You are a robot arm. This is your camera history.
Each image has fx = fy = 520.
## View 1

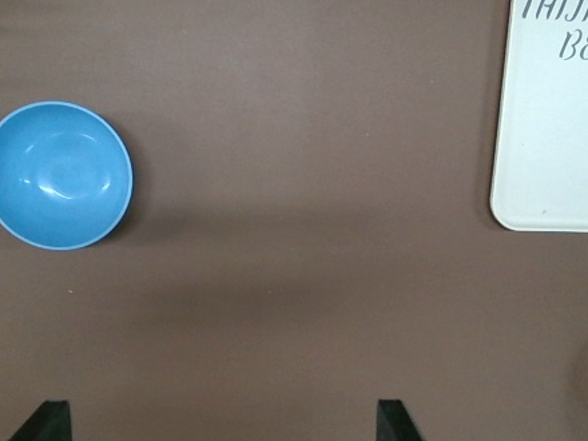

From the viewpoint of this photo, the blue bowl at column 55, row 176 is 491 millimetres away.
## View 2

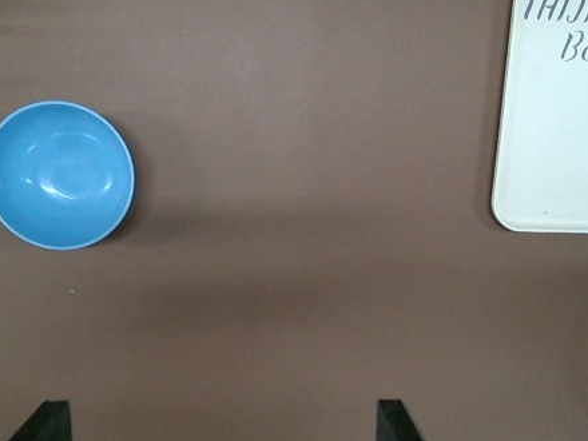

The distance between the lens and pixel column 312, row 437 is 587 millimetres.
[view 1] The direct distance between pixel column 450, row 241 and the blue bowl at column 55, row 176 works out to 413 millimetres.
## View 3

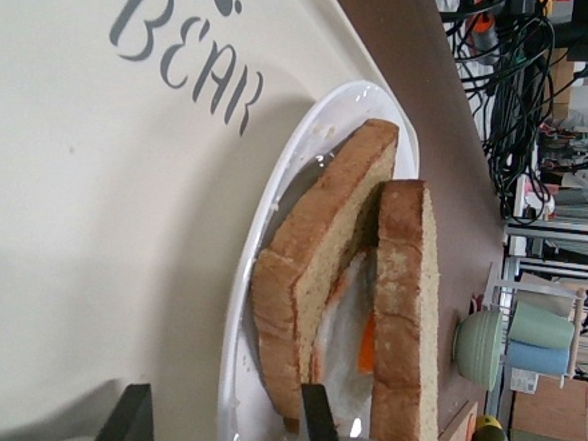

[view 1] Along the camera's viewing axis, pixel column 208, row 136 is 513 millimetres out.
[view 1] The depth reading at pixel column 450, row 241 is 567 millimetres.
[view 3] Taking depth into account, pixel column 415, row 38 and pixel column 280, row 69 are 247 millimetres apart.
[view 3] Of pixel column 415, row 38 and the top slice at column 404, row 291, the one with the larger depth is pixel column 415, row 38.
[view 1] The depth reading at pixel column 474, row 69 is 537 millimetres.
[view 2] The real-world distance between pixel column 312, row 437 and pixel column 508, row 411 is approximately 229 millimetres.
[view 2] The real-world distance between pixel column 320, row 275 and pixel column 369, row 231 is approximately 70 millimetres.
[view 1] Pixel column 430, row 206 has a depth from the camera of 557 millimetres.
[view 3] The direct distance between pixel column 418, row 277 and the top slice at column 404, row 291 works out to 8 millimetres.
